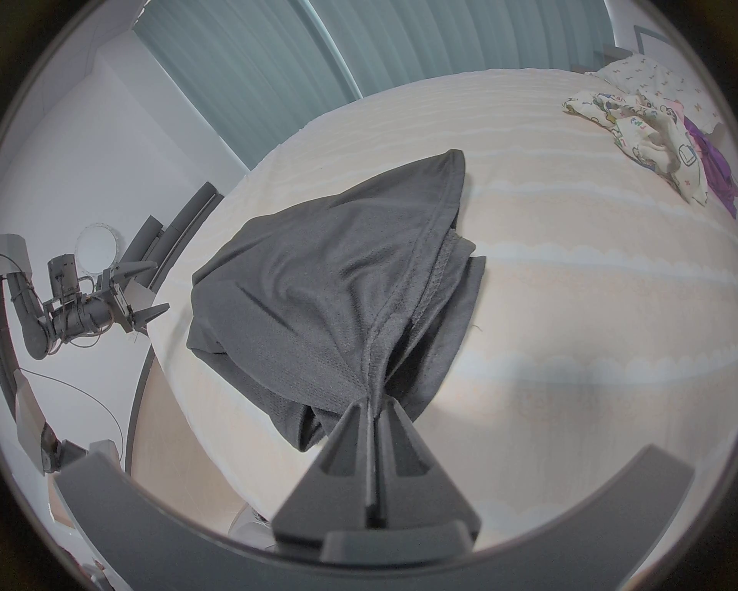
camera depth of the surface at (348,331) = 12 cm
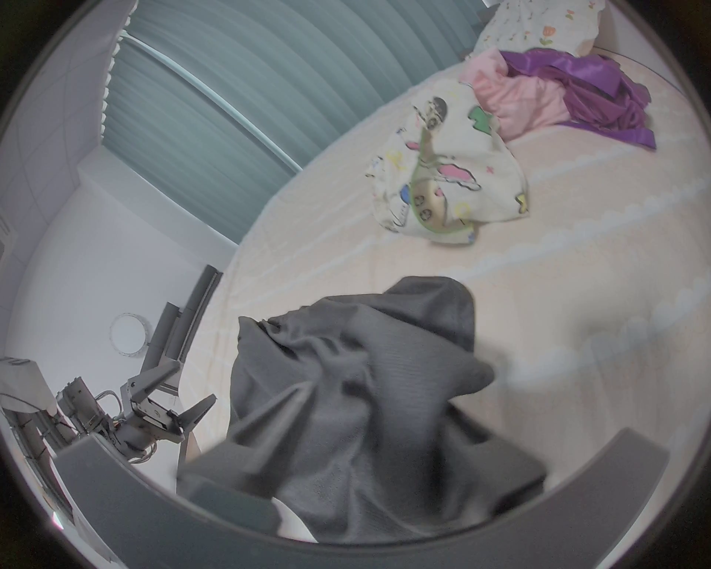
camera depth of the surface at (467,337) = 11 cm
